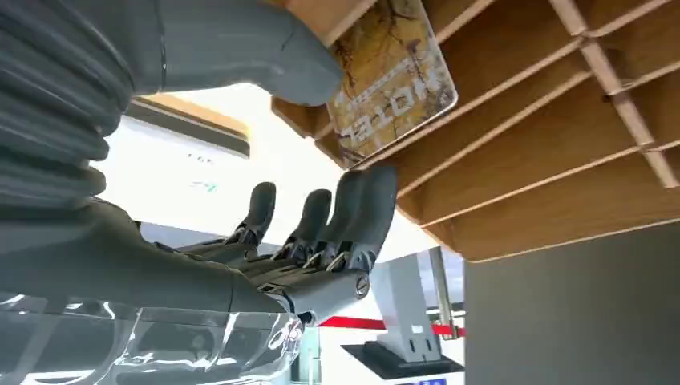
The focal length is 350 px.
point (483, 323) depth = 0.261 m
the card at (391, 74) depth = 0.123 m
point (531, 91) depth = 0.125 m
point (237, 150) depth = 0.300 m
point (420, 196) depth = 0.190 m
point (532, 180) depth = 0.147 m
